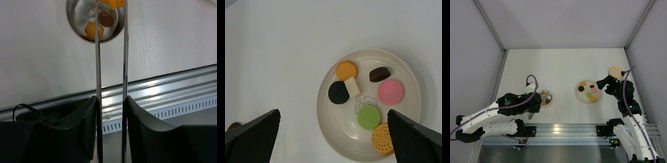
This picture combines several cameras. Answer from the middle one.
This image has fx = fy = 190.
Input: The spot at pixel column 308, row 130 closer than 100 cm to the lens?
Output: Yes.
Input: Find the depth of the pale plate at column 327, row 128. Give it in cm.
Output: Maybe 36.4 cm.
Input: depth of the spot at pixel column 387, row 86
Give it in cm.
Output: Estimated at 31.6 cm.
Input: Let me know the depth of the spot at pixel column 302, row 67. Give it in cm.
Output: The depth is 45.8 cm.
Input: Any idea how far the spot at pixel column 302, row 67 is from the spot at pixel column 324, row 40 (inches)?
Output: About 3.3 in, straight-line.
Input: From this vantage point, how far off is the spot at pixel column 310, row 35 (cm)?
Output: Looks like 46.4 cm.
